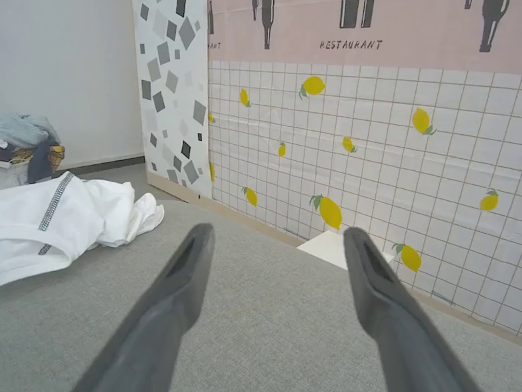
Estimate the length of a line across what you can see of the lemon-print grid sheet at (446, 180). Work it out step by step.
Actual size ~ 55.2 cm
Opposite edges: (437, 298), (455, 71)
Size in the image = sqrt((455 - 437)**2 + (298 - 71)**2) = 228 px
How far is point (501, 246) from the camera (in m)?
0.72
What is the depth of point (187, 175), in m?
1.47
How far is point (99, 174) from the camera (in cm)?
185.9
